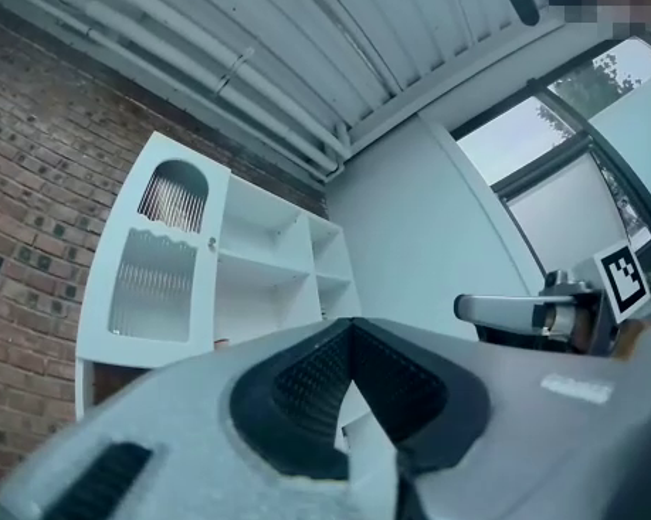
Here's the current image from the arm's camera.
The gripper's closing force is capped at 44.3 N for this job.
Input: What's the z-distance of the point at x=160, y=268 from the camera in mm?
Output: 625 mm
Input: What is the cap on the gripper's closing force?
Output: 44.3 N
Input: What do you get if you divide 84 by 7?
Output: Dividing 84 by 7 gives 12.
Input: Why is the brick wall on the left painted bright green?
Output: It isn't green; the bricks are reddish-brown.
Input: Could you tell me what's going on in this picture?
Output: A gripper with dark fingers is in front of a white cabinet with an open glass-paned door, in a room with a brick wall, a pipe-lined ceiling and large windows.
